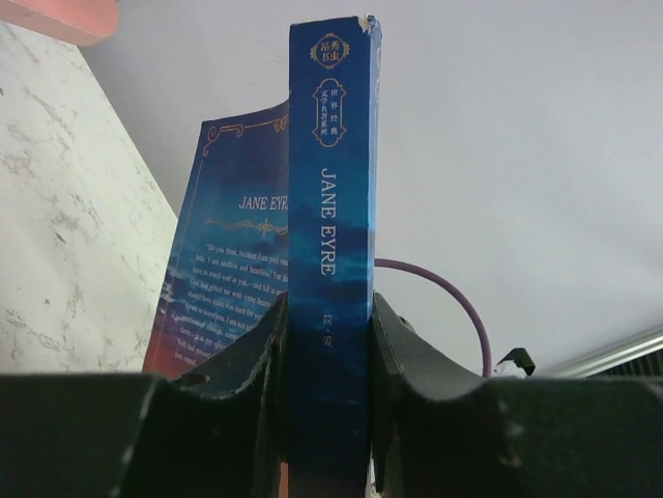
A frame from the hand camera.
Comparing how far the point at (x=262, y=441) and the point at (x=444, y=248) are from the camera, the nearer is the point at (x=262, y=441).
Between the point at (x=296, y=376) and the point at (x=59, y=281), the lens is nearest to the point at (x=296, y=376).
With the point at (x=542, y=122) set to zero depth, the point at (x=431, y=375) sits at -65.2cm.
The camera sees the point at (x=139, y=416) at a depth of 3.3cm.
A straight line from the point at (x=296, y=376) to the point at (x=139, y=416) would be 8.4cm long.
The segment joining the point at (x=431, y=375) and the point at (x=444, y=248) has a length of 74.7cm.
